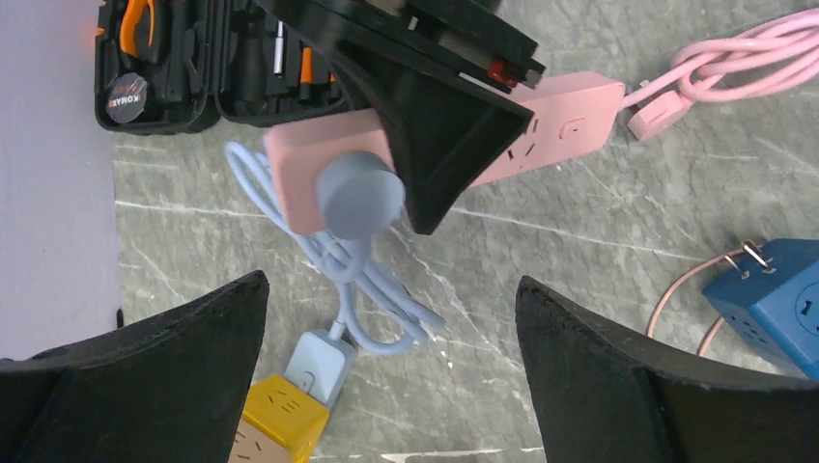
A robot reported the yellow cube adapter located at (275, 434) as the less distant object compared with the plug located at (358, 191). Was that report accurate?

no

To centre the yellow cube adapter located at (275, 434) in the next shot, should the wrist yaw left or right?

left

To get the plug located at (358, 191) sharp after focusing on the yellow cube adapter located at (275, 434), would the focus have to move farther out?

no

Which of the yellow cube adapter located at (275, 434) or the plug located at (358, 191) would a wiper moving upward from the image's bottom border reach sooner?

the yellow cube adapter

